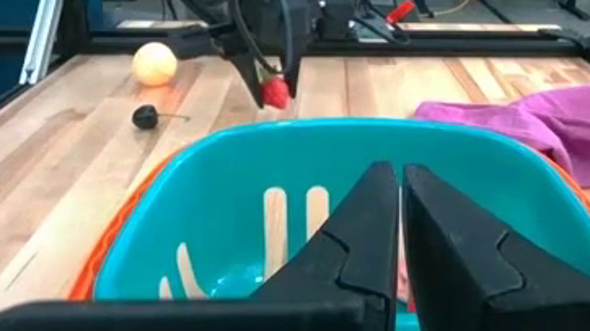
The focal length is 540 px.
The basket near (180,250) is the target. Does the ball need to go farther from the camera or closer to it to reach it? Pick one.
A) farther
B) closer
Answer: B
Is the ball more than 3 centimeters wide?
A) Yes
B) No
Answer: A
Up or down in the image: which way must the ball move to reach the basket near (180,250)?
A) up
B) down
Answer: B
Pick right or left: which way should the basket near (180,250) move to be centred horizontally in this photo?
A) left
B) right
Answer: B
